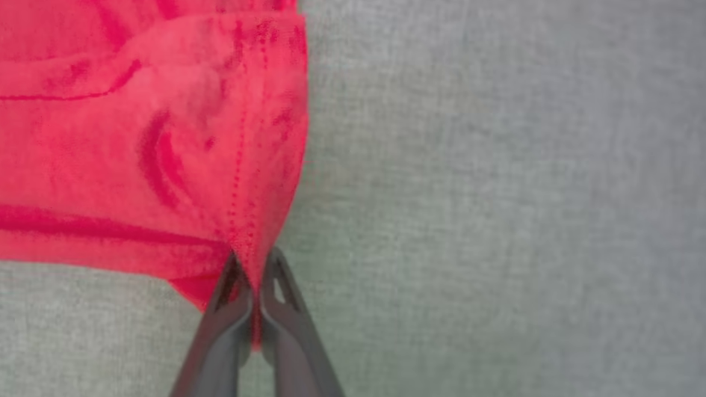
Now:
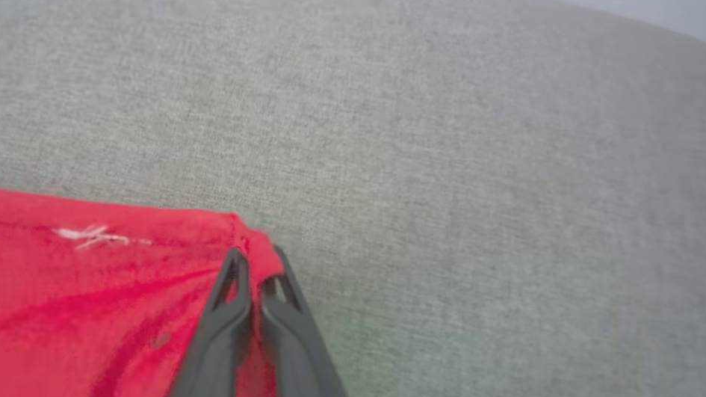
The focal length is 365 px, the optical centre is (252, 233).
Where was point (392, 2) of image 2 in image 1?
out of view
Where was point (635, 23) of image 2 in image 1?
out of view
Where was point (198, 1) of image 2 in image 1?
out of view
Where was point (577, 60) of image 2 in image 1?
out of view
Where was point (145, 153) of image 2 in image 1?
out of view
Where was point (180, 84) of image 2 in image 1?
out of view
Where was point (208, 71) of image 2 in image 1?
out of view
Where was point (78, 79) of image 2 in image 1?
out of view
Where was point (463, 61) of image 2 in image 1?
out of view
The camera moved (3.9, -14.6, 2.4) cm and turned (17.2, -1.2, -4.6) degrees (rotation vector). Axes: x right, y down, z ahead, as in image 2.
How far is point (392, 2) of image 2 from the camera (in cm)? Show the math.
Same point in image 1: out of view, so can't triangulate
Estimated depth ≈ 20.4 cm
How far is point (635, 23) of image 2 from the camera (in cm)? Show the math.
Same point in image 1: out of view, so can't triangulate
Estimated depth ≈ 20.9 cm
